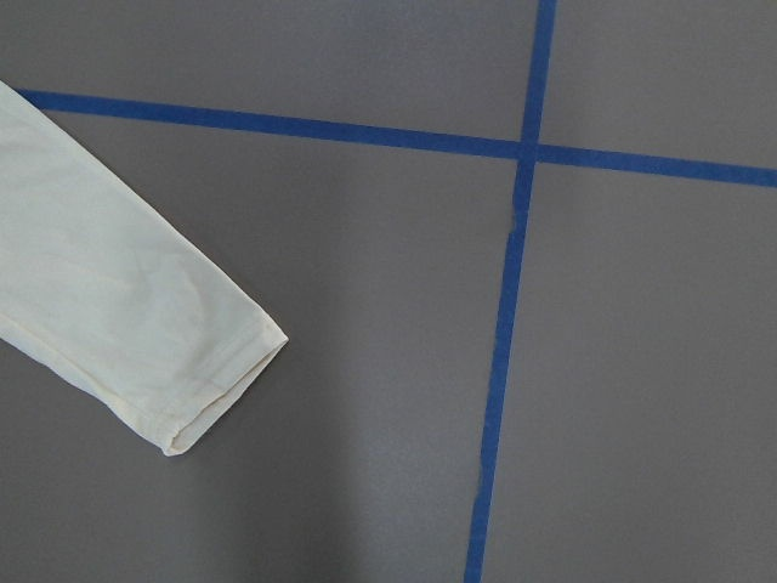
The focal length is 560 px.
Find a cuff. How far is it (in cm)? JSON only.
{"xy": [219, 366], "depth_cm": 32.3}
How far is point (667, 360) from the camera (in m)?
0.327
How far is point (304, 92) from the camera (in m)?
0.315
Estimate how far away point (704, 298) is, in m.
0.324
